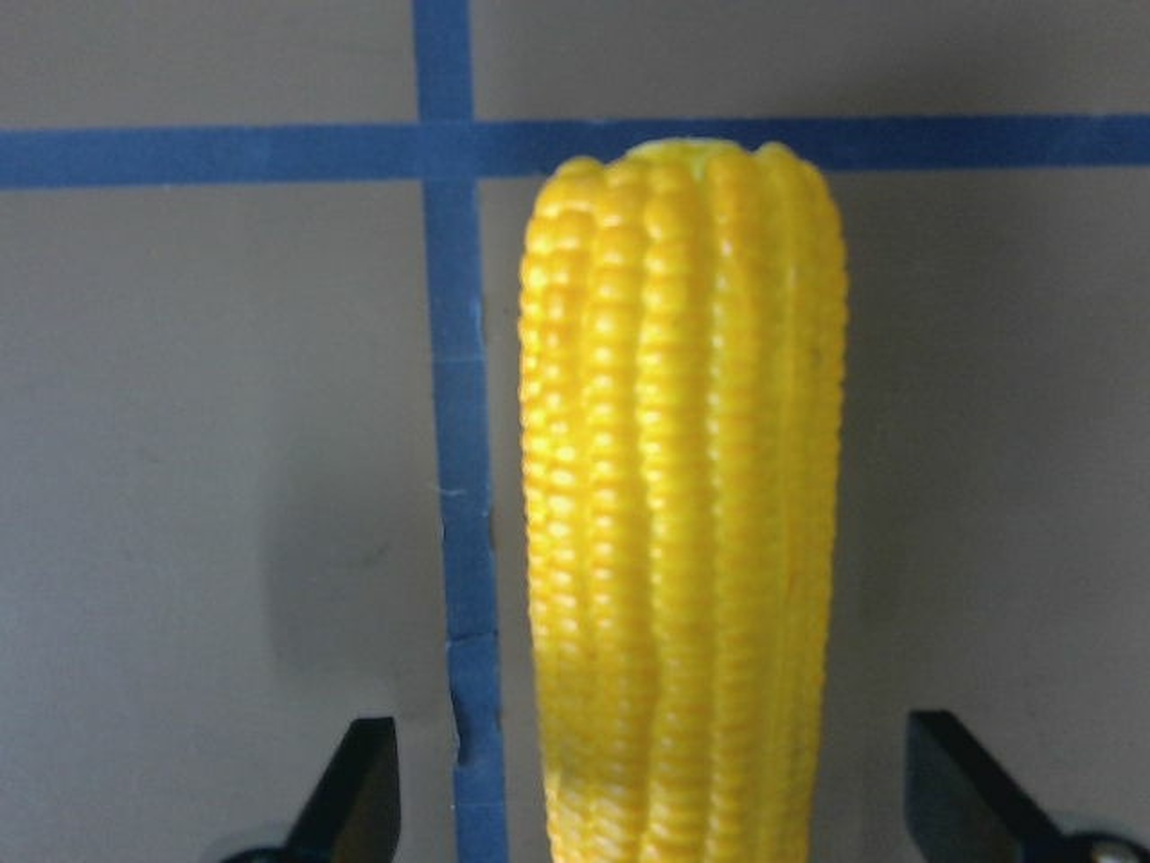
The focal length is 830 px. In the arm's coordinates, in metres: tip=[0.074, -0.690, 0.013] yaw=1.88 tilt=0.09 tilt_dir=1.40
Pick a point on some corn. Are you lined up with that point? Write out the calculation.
Corn: at (685, 295)
Where the gripper would land: (644, 733)
Error right in the image: about 0.000 m
Error up in the image: about 0.083 m
Image right, in the arm's axes = (cos(yaw), sin(yaw)) = (cos(1.88), sin(1.88)) = (-0.304, 0.953)
Image up, in the arm's axes = (-sin(yaw), cos(yaw)) = (-0.953, -0.304)
Move = error right * image right + error up * image up = 0.000 * (-0.304, 0.953) + 0.083 * (-0.953, -0.304) = (-0.079, -0.025) m
New position = tip + move = (0.074, -0.690) + (-0.079, -0.025) = (-0.005, -0.715) m
Distance to move = sqrt((-0.079)^2 + (-0.025)^2) = 0.083 m
Lined up (within 0.02 m)? 0.083 >= 0.02, so no
